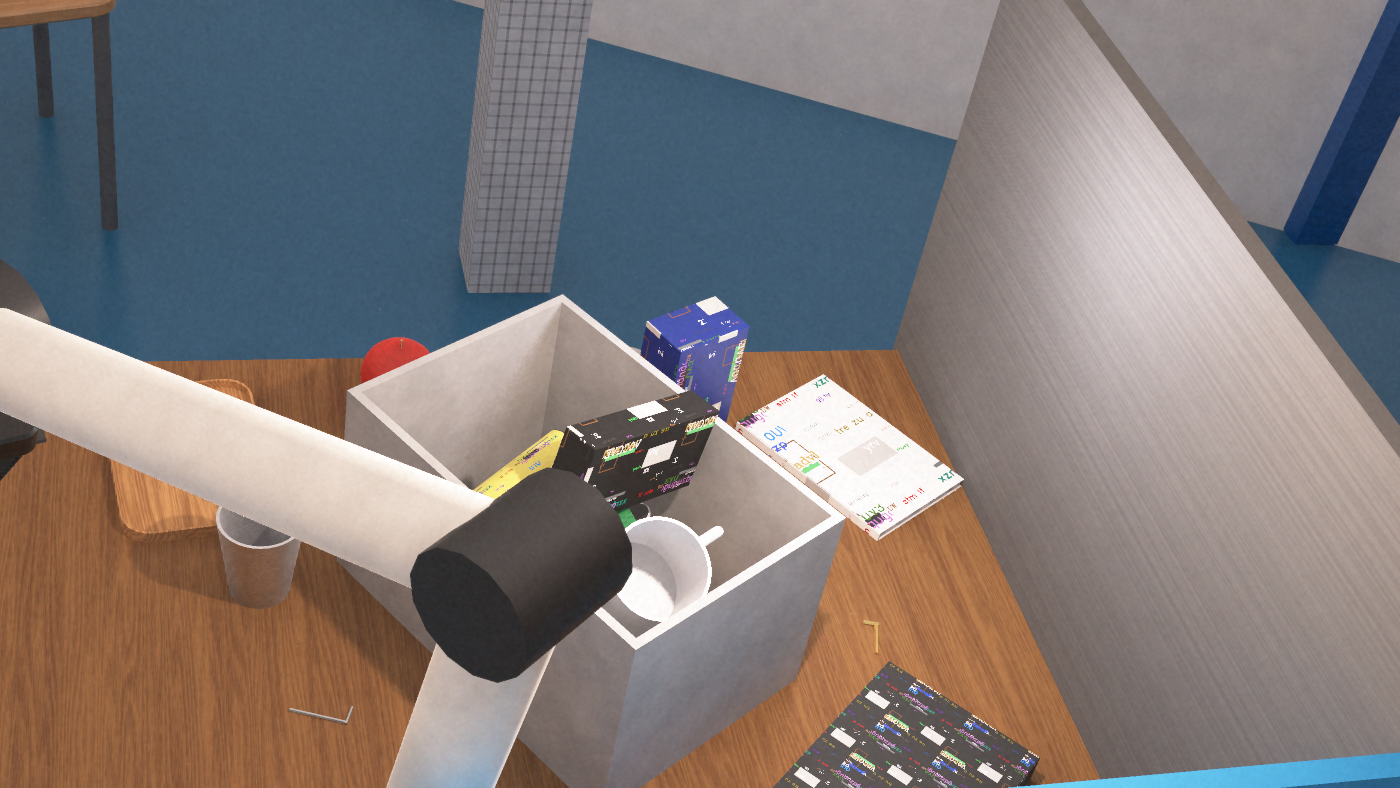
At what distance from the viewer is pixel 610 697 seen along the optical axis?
1.51m

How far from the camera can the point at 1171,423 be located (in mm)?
1591

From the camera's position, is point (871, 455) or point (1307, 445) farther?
point (871, 455)

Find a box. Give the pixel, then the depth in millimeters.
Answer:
(639, 448), 1596 millimeters

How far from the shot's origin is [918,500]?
1.97 meters

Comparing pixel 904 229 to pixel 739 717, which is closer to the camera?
pixel 739 717

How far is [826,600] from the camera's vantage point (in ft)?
6.05

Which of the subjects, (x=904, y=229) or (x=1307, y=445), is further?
(x=904, y=229)

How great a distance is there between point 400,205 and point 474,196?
31.6 cm

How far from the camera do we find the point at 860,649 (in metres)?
1.80

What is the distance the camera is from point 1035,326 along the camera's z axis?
183.5 cm

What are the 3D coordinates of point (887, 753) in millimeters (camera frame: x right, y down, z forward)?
(172, 329, 1664)

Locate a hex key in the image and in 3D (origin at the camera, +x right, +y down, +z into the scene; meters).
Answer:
[325,717], at (-0.334, 0.288, 1.622)

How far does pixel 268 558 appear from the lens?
1.65 meters

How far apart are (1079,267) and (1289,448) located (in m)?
0.37

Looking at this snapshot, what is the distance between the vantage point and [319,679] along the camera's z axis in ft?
5.44

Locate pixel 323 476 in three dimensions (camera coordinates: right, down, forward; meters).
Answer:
(-0.224, 0.049, 1.085)

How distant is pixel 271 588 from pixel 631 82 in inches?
94.57

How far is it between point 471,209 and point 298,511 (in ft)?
7.09
